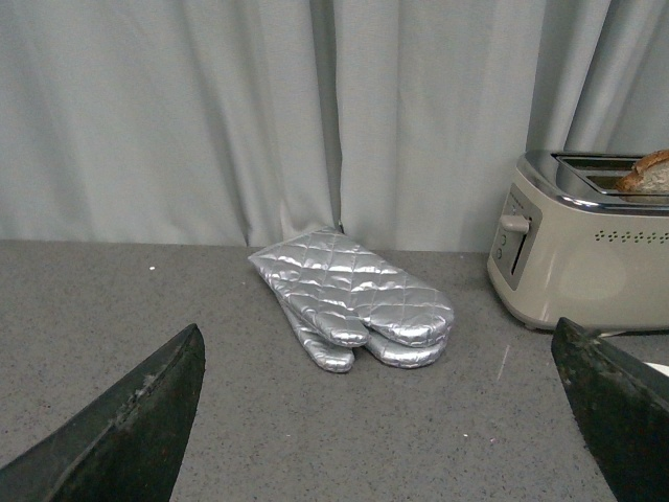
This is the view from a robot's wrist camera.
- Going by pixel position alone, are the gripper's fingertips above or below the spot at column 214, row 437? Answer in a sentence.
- In the image, the gripper's fingertips are above the spot at column 214, row 437.
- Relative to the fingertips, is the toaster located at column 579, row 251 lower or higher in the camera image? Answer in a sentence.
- In the camera image, the toaster located at column 579, row 251 appears higher than the fingertips.
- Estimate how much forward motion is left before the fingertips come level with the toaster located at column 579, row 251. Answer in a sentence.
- Looking down the gripper's axis, the fingertips are behind the toaster located at column 579, row 251 by 31 cm.
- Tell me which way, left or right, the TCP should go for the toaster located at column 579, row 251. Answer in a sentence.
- Relative to my fingers, the toaster located at column 579, row 251 is on my right.
